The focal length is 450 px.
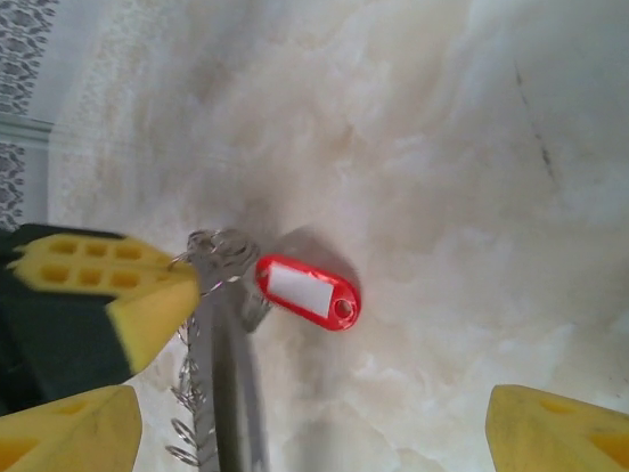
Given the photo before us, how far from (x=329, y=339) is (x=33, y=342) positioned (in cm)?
10.5

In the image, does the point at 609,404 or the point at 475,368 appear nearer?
the point at 609,404

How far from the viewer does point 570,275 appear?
0.364ft

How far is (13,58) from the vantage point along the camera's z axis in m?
0.65

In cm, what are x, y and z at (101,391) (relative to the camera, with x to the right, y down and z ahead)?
(-4.1, 3.0, 8.6)

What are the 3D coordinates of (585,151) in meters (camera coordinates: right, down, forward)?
(0.067, -0.021, 0.110)

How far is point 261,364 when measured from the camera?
0.22 metres

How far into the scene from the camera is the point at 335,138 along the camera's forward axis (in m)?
0.18

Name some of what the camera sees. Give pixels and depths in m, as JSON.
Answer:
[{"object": "table", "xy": [436, 234], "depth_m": 0.143}]

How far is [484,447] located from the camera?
126mm

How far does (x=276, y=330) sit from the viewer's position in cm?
20.8

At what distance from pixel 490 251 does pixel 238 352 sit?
149 millimetres

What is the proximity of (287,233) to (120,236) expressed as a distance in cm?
7.2

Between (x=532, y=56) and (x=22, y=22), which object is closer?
(x=532, y=56)

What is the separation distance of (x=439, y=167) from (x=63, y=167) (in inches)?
26.29

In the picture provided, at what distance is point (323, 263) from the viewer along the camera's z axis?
0.18m

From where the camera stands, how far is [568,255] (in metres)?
0.11

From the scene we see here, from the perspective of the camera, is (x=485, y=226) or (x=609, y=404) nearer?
(x=609, y=404)
